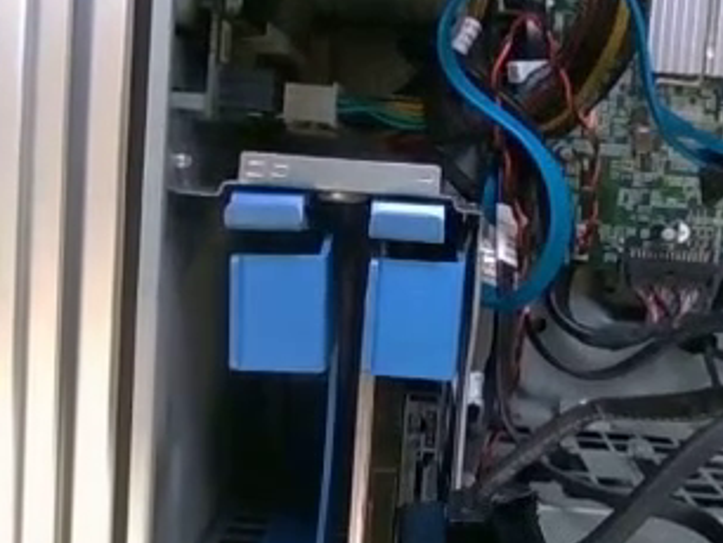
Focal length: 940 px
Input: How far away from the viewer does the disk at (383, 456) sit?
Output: 216 millimetres.
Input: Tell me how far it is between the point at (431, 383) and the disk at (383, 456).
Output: 20 millimetres.
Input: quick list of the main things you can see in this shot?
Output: blue plastic tabs, metal bracket, cables, circuit board, metal panel
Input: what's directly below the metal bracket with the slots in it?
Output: the plastic latches/tabs
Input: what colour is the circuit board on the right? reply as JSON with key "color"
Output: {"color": "green"}
